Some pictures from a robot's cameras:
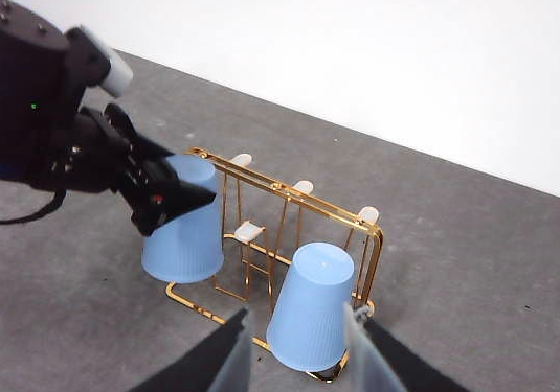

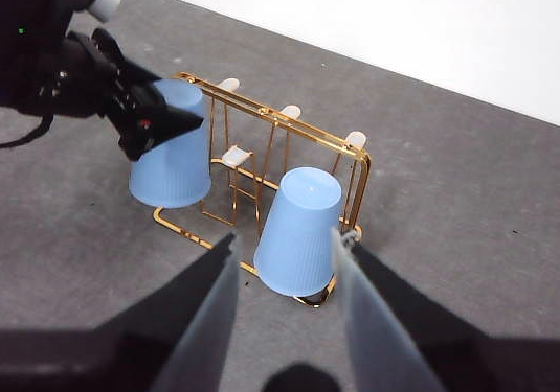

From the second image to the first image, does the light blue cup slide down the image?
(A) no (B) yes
(B) yes
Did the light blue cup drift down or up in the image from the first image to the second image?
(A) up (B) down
(A) up
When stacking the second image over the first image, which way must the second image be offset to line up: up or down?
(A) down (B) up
(A) down
